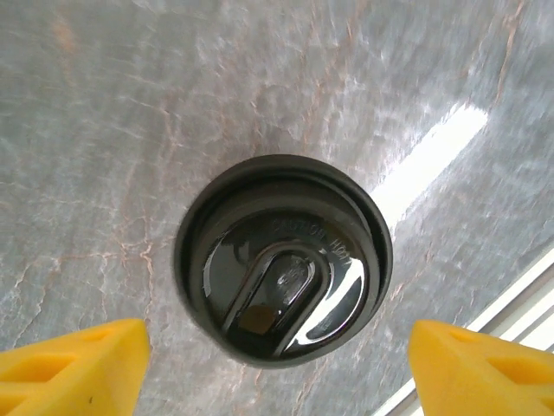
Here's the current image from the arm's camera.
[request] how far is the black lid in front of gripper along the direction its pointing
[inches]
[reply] The black lid lies ahead of the gripper tips, along the gripper axis, by 1.4 in.
